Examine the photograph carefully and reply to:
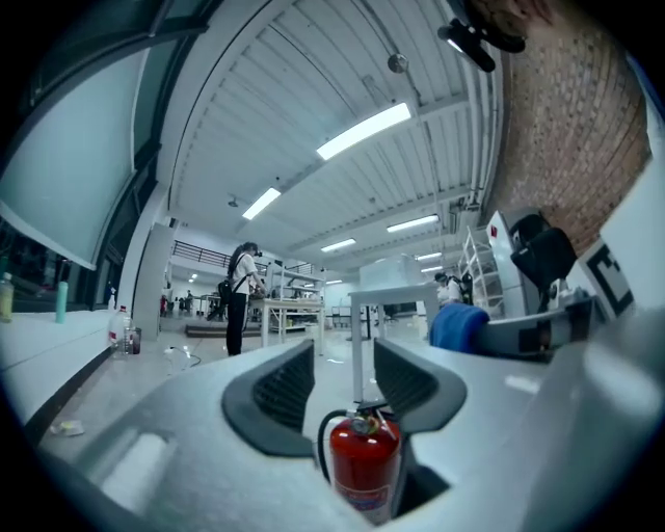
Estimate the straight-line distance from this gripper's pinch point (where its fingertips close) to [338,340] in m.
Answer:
3.351

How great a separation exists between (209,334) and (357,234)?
4.306m

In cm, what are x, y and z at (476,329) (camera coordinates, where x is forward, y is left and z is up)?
(10.9, -12.3, -6.1)

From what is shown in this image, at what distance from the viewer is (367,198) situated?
3.106 m

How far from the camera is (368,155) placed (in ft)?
6.928

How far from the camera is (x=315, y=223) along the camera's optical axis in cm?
394.4

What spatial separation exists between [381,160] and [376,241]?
2.887m

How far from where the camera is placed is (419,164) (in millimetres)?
2217

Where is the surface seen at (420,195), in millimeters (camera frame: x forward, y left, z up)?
(2957, -1676, 1425)

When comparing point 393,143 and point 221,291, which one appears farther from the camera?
point 393,143

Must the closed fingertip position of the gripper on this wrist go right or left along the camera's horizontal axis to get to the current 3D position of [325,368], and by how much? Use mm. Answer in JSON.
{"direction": "left", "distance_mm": 171}

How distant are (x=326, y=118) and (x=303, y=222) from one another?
8.402ft

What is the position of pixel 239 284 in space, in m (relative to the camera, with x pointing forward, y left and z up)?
(1.623, 1.175, -0.244)

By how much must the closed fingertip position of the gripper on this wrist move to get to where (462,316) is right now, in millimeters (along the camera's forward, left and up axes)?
(14, -109, 2)

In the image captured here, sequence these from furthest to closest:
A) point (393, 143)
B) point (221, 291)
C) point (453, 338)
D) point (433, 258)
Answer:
point (433, 258)
point (393, 143)
point (221, 291)
point (453, 338)

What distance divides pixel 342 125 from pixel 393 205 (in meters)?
2.080

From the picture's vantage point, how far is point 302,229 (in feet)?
13.622

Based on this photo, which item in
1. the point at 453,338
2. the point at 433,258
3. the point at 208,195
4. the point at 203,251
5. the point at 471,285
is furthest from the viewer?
the point at 433,258

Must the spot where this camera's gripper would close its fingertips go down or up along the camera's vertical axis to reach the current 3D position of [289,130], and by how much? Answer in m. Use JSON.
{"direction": "up", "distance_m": 1.822}

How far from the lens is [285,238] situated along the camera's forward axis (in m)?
4.576

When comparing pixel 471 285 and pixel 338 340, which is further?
pixel 338 340

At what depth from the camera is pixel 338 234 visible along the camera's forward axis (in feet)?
13.630

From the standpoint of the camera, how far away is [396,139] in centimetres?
182.3

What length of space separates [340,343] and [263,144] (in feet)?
11.579

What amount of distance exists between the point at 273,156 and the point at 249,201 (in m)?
1.282

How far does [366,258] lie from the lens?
16.428 feet
